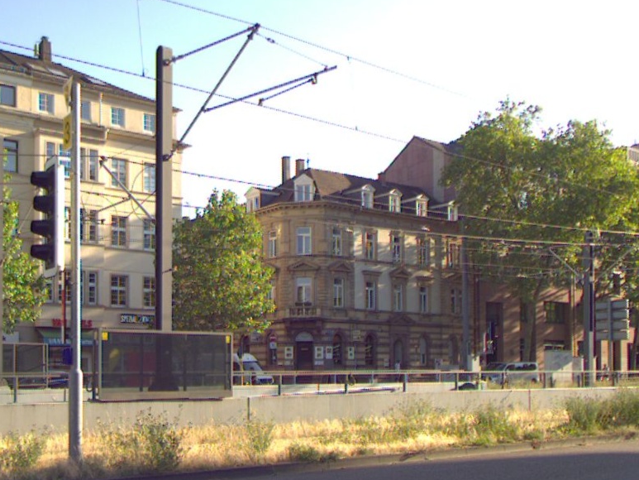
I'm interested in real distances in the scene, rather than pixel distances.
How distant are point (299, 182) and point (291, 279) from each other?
721 cm

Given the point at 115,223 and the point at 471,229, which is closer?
the point at 115,223

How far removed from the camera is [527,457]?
40.6 feet

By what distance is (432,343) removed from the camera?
7043 cm

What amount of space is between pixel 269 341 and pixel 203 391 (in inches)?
1704

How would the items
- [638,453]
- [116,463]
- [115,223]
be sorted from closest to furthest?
[116,463] → [638,453] → [115,223]

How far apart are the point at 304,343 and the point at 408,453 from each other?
49.9m

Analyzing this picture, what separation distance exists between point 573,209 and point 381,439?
5052cm

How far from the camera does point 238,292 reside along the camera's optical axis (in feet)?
144

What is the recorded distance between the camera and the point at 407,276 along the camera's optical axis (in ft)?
226

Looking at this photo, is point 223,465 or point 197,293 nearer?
point 223,465

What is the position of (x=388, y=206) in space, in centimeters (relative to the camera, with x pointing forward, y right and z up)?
(6693, 514, 242)

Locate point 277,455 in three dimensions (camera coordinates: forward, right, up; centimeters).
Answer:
(1051, -54, -270)

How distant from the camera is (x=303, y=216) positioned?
62.4 metres

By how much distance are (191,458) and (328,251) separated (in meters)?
52.9

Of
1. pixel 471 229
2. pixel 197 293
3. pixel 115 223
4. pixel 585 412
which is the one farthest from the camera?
pixel 471 229

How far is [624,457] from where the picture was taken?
41.9 ft

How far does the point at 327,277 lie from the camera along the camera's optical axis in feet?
204

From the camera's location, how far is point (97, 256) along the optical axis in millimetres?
45584

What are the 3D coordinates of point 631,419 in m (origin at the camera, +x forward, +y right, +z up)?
(17.61, 6.19, -3.52)

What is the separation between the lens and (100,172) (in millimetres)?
47223

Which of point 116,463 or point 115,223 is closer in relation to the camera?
point 116,463

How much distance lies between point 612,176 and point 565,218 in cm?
463
